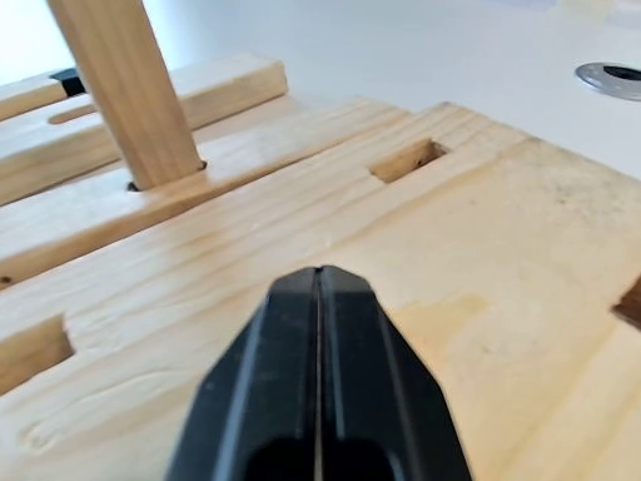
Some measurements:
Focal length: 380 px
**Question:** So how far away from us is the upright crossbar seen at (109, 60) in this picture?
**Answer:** about 12.0 cm

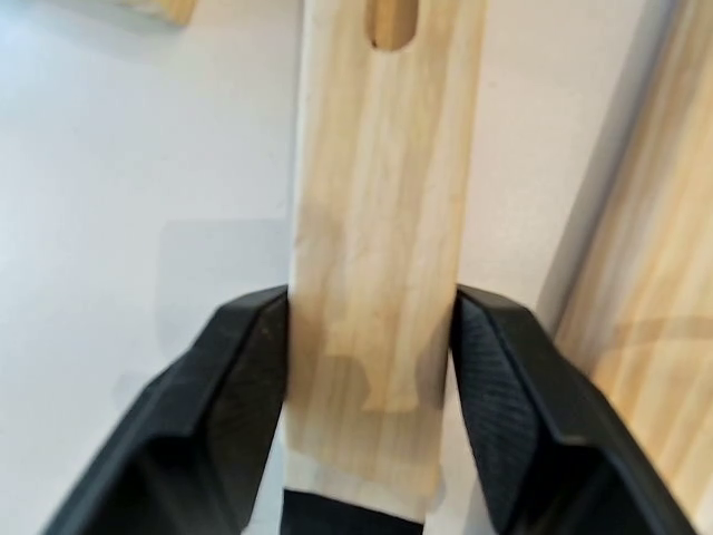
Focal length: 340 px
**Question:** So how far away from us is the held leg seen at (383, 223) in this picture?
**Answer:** about 8.0 cm

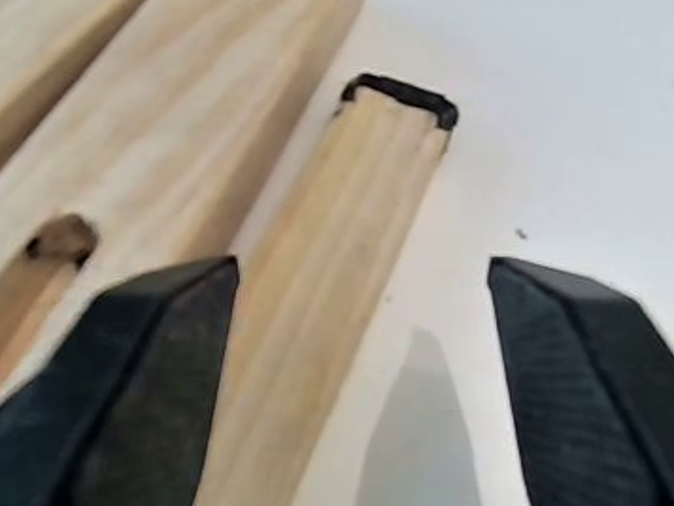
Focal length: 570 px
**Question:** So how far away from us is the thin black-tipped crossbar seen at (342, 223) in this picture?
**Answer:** about 12.0 cm

